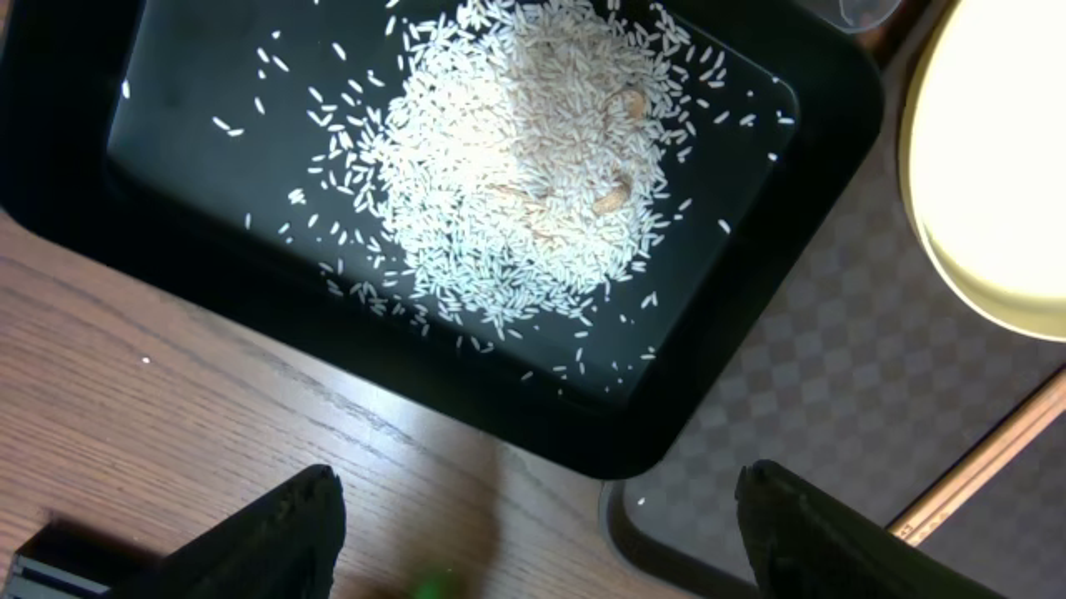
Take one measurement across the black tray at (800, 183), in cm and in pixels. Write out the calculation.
Real size: about 28.0 cm
Opposite edges: (52, 240), (808, 240)
Apparent size = 808 - 52 = 756 px
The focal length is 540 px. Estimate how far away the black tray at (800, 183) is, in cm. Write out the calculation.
Depth = focal length * real size / apparent size = 540 * 28.0 / 756 = 20.0 cm
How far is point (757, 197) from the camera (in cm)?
22.9
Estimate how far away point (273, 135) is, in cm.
21.8
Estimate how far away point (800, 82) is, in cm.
21.1
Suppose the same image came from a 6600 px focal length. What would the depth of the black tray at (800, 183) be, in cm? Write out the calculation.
Depth = focal length * real size / apparent size = 6600 * 28.0 / 756 = 244.4 cm
